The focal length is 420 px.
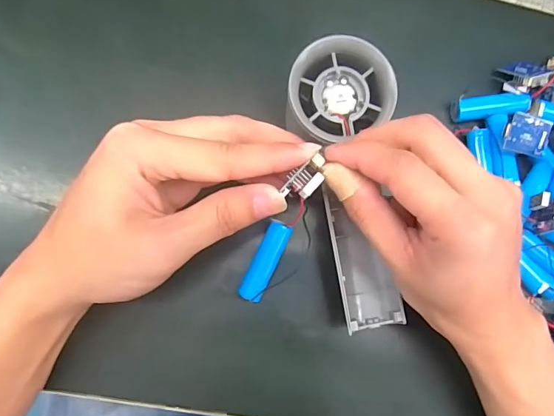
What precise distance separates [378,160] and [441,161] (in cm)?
2.8

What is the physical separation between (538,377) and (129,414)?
0.387 metres

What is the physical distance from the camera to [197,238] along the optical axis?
7.56 inches

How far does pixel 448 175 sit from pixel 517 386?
0.122 m

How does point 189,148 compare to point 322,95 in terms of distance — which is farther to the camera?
point 322,95

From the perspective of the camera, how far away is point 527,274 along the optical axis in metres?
0.236

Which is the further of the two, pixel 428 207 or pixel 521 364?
pixel 521 364

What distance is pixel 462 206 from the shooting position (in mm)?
169

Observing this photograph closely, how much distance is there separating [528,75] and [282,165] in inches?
7.11

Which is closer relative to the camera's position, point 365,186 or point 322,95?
point 365,186

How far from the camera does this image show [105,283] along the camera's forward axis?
0.191 meters

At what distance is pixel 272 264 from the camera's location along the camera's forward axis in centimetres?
25.2

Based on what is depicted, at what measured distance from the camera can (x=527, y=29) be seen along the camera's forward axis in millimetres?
292

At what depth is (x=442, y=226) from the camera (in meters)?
0.170

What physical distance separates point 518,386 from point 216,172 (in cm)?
18.9

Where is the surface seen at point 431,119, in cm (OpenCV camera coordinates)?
(7.0, -3.9, 18.5)

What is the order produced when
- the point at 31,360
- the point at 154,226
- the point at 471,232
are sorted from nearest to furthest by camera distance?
the point at 471,232 < the point at 154,226 < the point at 31,360

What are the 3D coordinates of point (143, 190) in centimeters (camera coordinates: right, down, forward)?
(-5.7, -0.7, 18.9)

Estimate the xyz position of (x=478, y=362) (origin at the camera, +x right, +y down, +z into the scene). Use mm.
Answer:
(108, 83, 210)

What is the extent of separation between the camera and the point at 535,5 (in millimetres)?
292

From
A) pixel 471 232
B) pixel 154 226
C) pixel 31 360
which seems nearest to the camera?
pixel 471 232

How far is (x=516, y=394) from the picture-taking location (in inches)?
8.06
